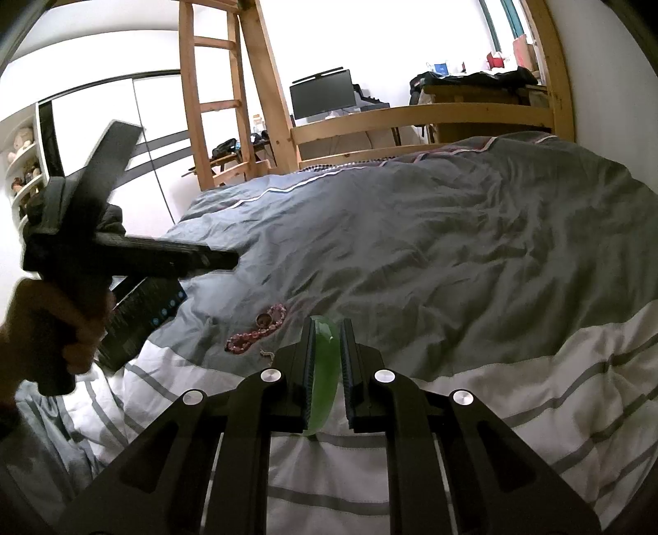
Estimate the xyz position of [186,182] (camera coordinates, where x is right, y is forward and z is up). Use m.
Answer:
(-1.493, 2.254, 0.869)

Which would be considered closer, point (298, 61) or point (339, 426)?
point (339, 426)

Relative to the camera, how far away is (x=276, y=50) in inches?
65.98

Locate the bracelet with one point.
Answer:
(255, 334)

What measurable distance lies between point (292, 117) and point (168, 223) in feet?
4.981

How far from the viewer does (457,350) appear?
0.582 feet

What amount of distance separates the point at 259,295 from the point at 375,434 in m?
0.213

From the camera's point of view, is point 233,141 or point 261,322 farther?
point 233,141

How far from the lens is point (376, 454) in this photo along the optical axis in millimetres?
133

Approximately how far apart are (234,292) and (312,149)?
204.7 cm

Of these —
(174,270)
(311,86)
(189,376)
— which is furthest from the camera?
(311,86)

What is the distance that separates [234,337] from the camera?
0.256 metres

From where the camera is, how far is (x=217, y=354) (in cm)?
24.1

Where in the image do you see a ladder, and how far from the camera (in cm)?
[214,91], 198.8 cm

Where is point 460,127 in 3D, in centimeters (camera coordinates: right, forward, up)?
(46.8, 71.9, 49.3)

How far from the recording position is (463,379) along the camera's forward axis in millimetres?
149

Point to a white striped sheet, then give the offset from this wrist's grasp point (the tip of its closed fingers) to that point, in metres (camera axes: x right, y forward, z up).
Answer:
[494, 395], offset (0.111, 0.001, -0.052)

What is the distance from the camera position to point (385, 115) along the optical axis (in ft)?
2.426

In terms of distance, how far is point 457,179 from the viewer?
0.405 m

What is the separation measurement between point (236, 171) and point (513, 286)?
37.41 inches

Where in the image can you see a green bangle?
(323,371)
